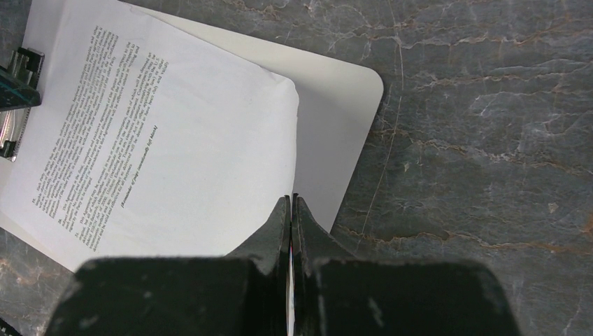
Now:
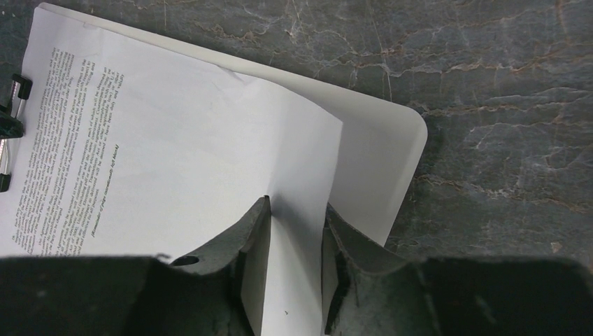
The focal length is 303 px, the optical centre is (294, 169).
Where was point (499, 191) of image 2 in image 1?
[501, 155]
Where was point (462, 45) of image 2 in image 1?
[470, 20]
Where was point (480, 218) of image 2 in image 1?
[482, 180]
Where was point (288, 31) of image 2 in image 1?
[307, 6]
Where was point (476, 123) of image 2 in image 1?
[481, 92]
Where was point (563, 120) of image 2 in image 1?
[561, 89]
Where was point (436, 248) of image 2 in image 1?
[440, 209]
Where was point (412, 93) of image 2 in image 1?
[422, 64]
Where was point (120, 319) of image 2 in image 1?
on the gripper
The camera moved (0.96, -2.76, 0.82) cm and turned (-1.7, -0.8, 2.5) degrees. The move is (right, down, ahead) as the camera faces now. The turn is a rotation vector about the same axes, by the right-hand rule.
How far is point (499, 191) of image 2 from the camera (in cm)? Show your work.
Match in image 1: (501, 155)
Lens distortion: small
With the camera's turn undone = (501, 155) rotated by (1.7, 0.8, -2.5) degrees = (507, 137)
Shift in y = 137 - 191 = -54 px
Pixels from centre = 137 - 169 = -32 px
Depth = (focal length * move down - pixels from centre * move ahead) / shift = (303 * (-2.76) - (-32) * 0.82) / (-54) = (-836.28 - (-26.24)) / (-54) = -810.04 / (-54) = 15.0 cm
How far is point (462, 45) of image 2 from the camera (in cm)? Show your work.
Match in image 1: (470, 20)
Lens distortion: small
With the camera's turn undone = (470, 20) rotated by (1.7, 0.8, -2.5) degrees = (471, 0)
Shift in y = 0 - 45 = -45 px
Pixels from centre = 0 - 169 = -169 px
Depth = (focal length * move down - pixels from centre * move ahead) / shift = (303 * (-2.76) - (-169) * 0.82) / (-45) = (-836.28 - (-138.58)) / (-45) = -697.7 / (-45) = 15.5 cm
